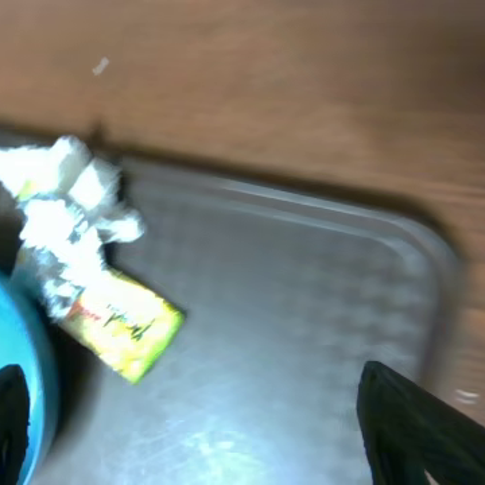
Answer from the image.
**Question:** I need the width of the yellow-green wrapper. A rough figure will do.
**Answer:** roughly 0.07 metres

